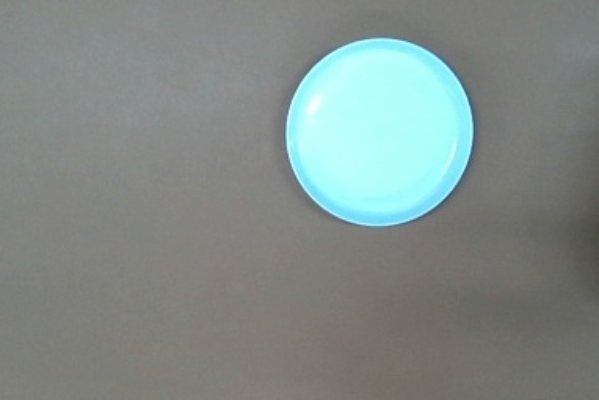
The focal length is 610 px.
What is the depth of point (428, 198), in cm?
61.9
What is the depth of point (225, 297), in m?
0.666
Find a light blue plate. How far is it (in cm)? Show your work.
Position in the image: (378, 120)
Edge pixels: (287, 132), (472, 132)
Size in the image = 472 − 287 = 185 px
Physical size ≈ 18.4 cm
Depth = focal length × physical size / size in the image = 610 × 18.4 / 185 = 60.7 cm
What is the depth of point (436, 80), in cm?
60.0
